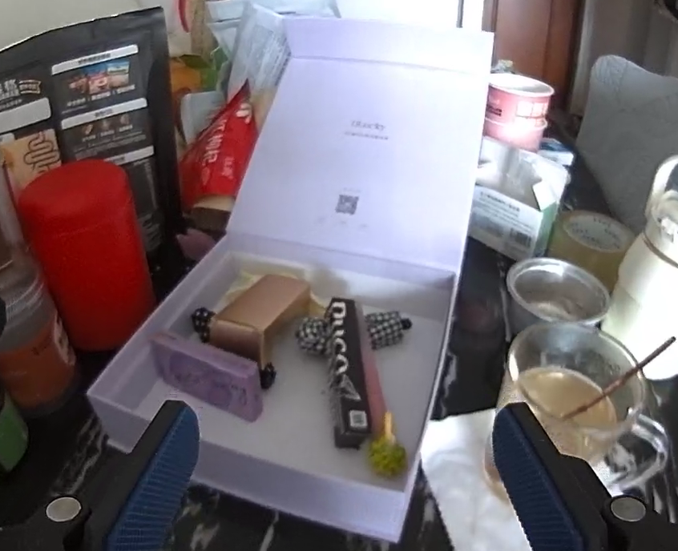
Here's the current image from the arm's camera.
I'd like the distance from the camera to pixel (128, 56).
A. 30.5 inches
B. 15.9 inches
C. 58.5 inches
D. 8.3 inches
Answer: B.
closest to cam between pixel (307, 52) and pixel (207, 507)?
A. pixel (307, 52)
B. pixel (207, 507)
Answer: B.
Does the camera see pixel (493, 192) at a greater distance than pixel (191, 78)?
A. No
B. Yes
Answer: A.
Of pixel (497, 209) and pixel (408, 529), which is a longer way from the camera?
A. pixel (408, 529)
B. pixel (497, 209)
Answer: B.
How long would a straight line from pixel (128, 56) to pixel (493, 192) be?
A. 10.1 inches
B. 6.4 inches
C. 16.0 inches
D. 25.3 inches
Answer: C.
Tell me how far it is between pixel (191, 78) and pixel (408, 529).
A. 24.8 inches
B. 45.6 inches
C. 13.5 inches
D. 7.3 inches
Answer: A.
